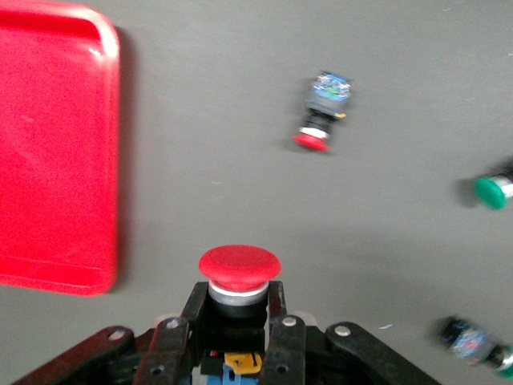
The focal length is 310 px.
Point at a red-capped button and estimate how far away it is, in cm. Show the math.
Position in the image: (237, 268)
Edge pixels: (199, 268), (280, 268)
Size in pixels = 280 − 199 = 81 px
Real size ≈ 3.8 cm
Distance = focal length × real size / size in pixels = 310 × 3.8 / 81 = 14.5 cm
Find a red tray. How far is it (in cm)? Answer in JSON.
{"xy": [59, 47], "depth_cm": 35.6}
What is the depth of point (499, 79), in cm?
33.0
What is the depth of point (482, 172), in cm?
35.0
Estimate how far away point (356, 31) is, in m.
0.332
